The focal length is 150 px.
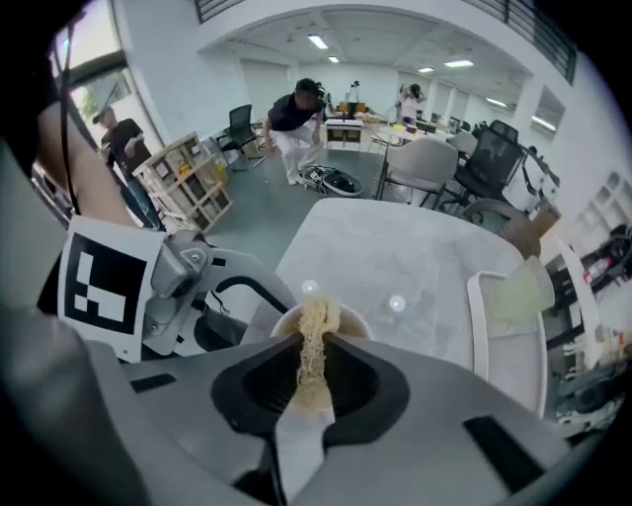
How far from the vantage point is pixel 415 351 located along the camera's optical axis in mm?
163

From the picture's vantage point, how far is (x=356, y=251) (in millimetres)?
254

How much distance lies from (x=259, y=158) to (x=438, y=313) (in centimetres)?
305.0

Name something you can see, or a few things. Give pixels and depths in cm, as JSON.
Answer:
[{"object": "yellow scrubber", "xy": [318, 316], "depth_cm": 10.7}]

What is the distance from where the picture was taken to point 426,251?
24.4cm

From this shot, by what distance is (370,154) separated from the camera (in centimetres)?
207.9

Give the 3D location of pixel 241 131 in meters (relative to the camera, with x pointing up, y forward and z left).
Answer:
(1.827, 1.632, 1.065)

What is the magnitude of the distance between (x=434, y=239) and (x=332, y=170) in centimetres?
157.7

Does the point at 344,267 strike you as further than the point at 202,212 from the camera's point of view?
No

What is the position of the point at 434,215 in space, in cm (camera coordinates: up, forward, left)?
(10.3, 29.4, -28.5)

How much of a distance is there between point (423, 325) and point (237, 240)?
142.8cm

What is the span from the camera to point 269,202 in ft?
5.04

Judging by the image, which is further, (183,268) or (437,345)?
(437,345)

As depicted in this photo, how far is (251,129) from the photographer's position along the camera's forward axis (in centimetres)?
175.6

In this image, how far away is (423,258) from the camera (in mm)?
237

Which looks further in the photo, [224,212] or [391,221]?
[224,212]

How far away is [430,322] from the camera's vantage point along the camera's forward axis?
180 mm

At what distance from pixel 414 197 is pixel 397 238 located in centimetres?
148.3
